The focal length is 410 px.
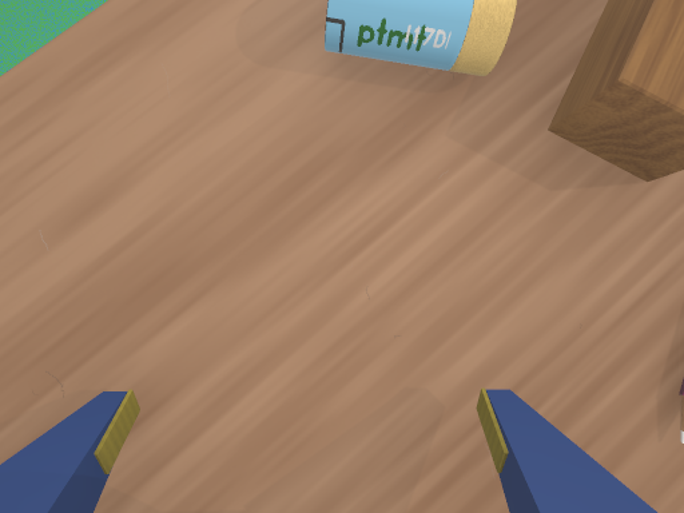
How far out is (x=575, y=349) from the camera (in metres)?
0.13

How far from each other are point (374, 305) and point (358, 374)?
0.02 meters

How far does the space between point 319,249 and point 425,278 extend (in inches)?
1.33

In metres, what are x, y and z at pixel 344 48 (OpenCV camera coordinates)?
(0.001, -0.061, 0.120)

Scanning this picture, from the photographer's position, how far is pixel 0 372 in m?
0.12

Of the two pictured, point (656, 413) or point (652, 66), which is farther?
point (656, 413)

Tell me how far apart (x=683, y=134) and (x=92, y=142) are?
0.545 feet

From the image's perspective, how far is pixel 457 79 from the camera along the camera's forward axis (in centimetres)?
13.4

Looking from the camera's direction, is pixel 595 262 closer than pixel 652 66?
No

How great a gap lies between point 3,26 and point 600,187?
1.27m

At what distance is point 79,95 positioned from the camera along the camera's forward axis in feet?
0.41

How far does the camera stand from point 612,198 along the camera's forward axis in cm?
13.4

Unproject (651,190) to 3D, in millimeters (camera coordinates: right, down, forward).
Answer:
(101, -22, 135)

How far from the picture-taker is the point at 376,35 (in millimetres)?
114

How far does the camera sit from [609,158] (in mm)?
132

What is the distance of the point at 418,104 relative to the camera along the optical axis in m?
0.13
